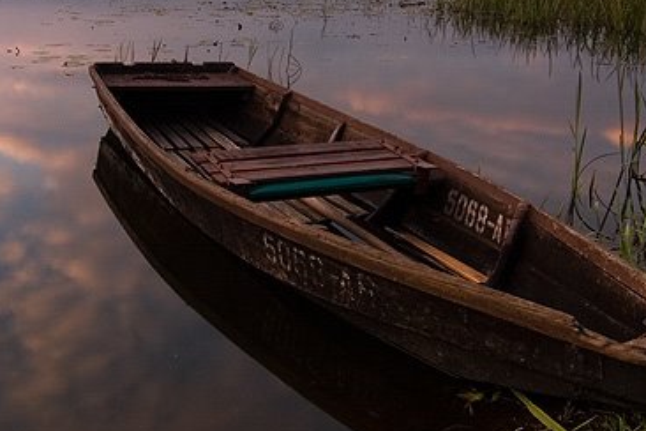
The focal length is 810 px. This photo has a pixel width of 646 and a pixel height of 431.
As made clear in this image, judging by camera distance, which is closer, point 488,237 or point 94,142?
point 488,237

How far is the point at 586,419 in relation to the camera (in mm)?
3669

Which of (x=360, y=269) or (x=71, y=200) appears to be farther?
(x=71, y=200)

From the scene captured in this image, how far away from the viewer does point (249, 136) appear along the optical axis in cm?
800

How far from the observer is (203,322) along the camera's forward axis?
4.84m

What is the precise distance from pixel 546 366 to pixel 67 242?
365 cm

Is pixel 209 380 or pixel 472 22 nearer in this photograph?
pixel 209 380

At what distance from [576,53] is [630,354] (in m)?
12.4

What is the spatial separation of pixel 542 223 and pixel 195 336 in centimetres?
200

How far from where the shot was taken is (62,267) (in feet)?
17.8

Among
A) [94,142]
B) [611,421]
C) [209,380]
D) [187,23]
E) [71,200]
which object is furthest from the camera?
[187,23]

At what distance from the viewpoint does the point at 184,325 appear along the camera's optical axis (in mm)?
4769

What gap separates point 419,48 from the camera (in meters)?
15.2

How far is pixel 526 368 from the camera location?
3596 millimetres

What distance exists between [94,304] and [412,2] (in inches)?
815

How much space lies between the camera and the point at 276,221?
4393 millimetres

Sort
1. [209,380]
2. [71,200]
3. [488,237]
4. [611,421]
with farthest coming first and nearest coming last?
[71,200], [488,237], [209,380], [611,421]

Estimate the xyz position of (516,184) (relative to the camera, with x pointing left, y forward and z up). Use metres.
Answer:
(-1.70, 7.52, 0.29)

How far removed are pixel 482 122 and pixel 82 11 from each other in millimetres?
14438

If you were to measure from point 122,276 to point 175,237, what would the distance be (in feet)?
2.59

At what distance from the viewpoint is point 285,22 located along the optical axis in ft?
60.9

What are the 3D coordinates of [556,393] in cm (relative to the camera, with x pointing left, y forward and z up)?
(-95, 355, -72)

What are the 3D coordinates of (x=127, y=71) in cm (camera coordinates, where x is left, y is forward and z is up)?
(217, 875, 160)
